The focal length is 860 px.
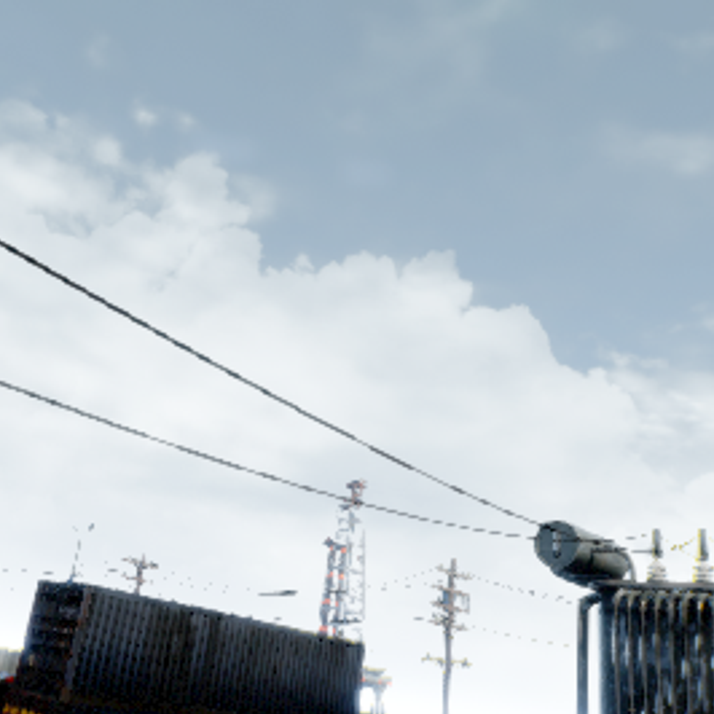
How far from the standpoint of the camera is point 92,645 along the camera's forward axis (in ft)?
79.3

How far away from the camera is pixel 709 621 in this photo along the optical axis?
13.2 metres

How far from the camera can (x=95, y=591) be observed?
24401mm

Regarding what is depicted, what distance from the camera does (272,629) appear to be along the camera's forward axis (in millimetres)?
29369

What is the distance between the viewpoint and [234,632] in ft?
92.3

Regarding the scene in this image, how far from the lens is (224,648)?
2771 centimetres

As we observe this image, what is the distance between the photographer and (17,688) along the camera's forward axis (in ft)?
80.9
